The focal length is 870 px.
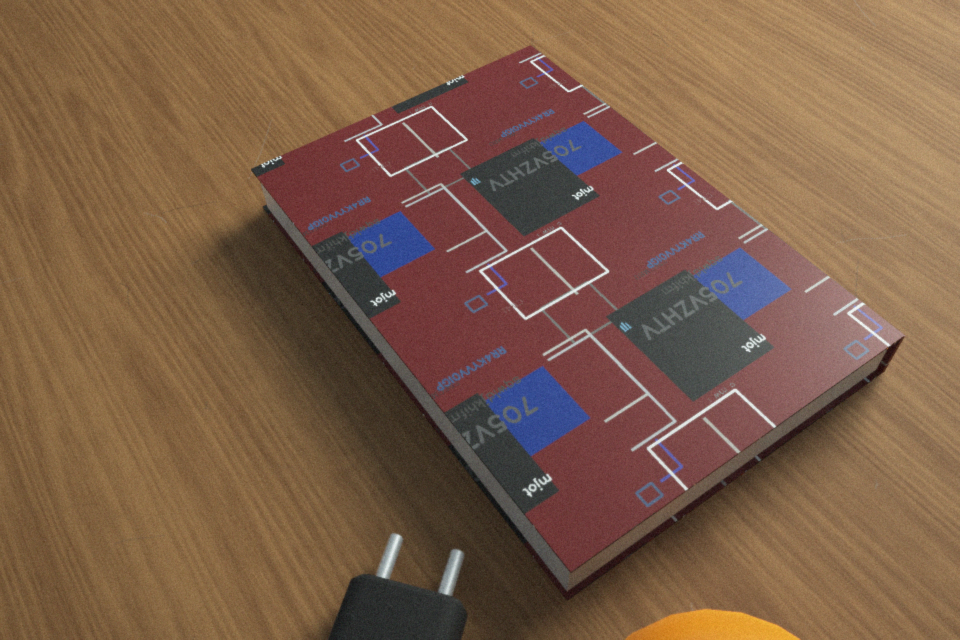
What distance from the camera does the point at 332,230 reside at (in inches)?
12.59

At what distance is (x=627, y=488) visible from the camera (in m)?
0.251

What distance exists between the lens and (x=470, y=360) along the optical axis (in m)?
0.281

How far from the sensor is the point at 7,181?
0.375 metres

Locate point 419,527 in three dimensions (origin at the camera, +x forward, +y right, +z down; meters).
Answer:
(0.268, -0.019, 0.064)

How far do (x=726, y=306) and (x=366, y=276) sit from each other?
124 mm

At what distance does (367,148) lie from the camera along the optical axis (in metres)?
0.348

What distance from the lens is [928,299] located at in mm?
318

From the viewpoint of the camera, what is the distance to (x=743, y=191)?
0.357 m

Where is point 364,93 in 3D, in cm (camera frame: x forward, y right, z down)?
(40.5, -5.4, -10.6)

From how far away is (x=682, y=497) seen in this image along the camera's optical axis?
26.0 cm

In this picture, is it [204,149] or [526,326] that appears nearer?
[526,326]

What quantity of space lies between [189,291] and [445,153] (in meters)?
0.113

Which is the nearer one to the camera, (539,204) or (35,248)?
(539,204)

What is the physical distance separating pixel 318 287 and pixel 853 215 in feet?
0.701

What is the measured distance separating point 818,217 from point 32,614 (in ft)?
1.016

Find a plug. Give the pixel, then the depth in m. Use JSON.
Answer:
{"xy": [400, 604], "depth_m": 0.238}

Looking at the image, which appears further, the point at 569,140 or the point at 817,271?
the point at 569,140
